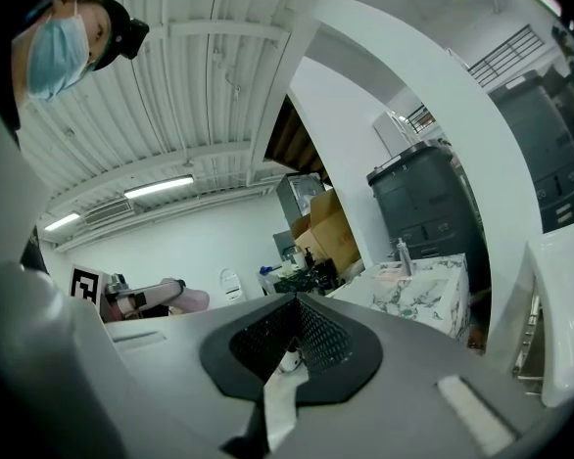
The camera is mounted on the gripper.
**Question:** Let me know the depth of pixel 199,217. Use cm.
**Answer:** about 314.4 centimetres

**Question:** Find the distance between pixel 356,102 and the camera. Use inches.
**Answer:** about 62.8 inches

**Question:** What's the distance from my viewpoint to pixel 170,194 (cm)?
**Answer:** about 273.0 centimetres

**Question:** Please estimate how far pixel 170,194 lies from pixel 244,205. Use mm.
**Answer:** about 1699 millimetres

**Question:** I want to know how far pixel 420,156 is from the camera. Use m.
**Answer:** about 0.567 metres

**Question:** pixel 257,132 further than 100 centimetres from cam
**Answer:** yes

